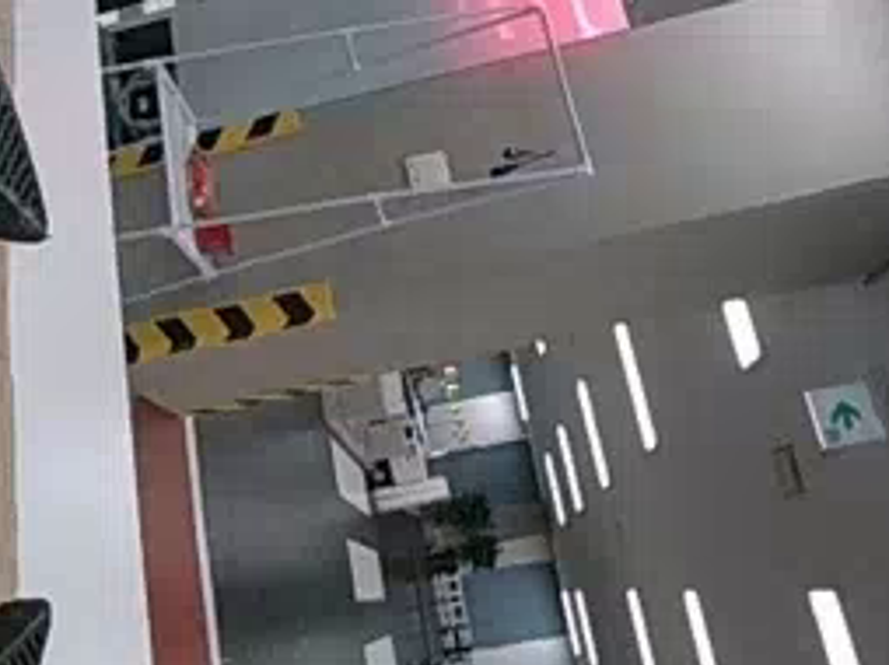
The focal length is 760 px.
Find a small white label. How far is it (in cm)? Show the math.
Location: (841, 407)
Opposite edges: (840, 385), (853, 447)
Apparent span = sqrt((853 - 840)**2 + (447 - 385)**2) = 63 px
Actual span ~ 23.5 cm
Distance = focal length * actual span / apparent span = 760 * 23.5 / 63 = 283.5 cm
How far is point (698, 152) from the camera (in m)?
2.160
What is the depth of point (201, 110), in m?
2.512
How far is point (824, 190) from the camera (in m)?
2.072
